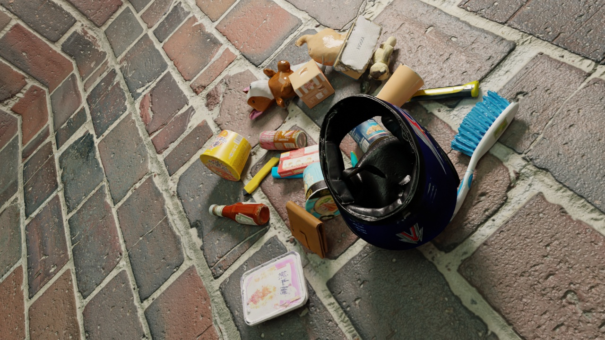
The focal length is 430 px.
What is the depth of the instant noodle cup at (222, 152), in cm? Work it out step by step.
Opposite edges: (239, 134), (216, 174)
Physical size ≈ 14.3 cm
Size in the image = √((239 - 216)² + (174 - 134)²) = 46 px
Depth = focal length · physical size / size in the image = 430 · 14.3 / 46 = 133.7 cm
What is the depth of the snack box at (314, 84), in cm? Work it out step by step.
Opposite edges: (299, 67), (322, 101)
Physical size ≈ 12.1 cm
Size in the image = √((322 - 299)² + (101 - 67)²) = 41 px
Depth = focal length · physical size / size in the image = 430 · 12.1 / 41 = 126.9 cm
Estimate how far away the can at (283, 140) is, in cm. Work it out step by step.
Opposite edges: (258, 140), (307, 140)
Physical size ≈ 14.3 cm
Size in the image = 307 - 258 = 49 px
Depth = focal length · physical size / size in the image = 430 · 14.3 / 49 = 125.5 cm
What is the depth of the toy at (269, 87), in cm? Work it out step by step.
Opposite edges: (243, 89), (299, 67)
Physical size ≈ 19.2 cm
Size in the image = √((299 - 243)² + (89 - 67)²) = 60 px
Depth = focal length · physical size / size in the image = 430 · 19.2 / 60 = 137.6 cm
